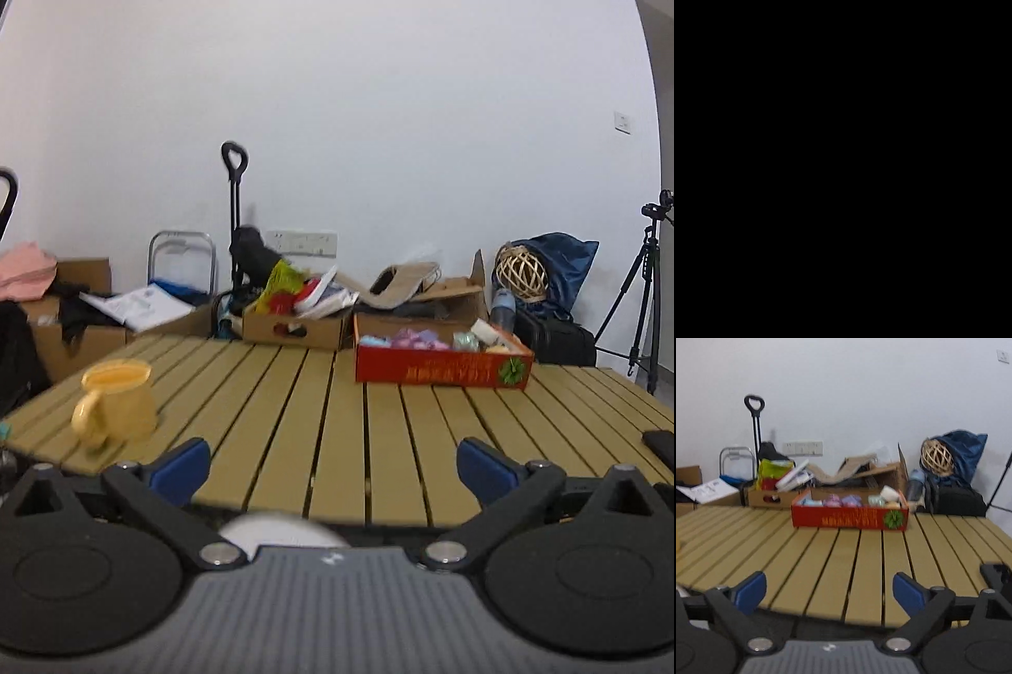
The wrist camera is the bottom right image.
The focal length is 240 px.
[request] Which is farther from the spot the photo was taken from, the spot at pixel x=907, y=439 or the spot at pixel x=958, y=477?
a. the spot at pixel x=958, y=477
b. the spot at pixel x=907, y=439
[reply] b. the spot at pixel x=907, y=439
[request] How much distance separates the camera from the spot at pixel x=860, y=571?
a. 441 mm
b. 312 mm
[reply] a. 441 mm
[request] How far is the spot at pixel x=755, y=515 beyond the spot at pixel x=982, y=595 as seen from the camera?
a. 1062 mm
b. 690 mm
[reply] b. 690 mm
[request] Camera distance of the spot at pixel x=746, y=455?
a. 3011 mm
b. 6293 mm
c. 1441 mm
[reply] c. 1441 mm
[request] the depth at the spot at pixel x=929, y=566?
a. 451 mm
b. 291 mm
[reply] a. 451 mm
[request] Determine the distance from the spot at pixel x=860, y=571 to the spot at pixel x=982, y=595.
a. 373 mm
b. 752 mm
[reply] a. 373 mm
